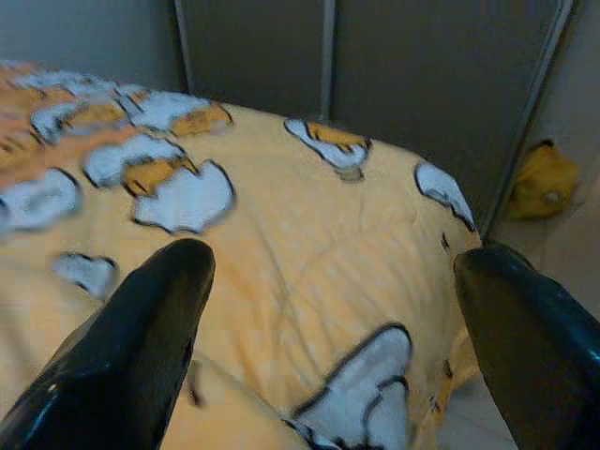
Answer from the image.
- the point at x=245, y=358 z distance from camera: 251 mm
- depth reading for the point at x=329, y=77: 1246 mm
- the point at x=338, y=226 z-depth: 373 mm
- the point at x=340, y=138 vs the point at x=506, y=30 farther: The point at x=506, y=30
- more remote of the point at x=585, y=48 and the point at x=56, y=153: The point at x=585, y=48
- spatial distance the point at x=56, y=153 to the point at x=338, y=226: 366 mm
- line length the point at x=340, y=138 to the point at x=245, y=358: 352 mm
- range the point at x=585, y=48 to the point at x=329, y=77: 676 mm
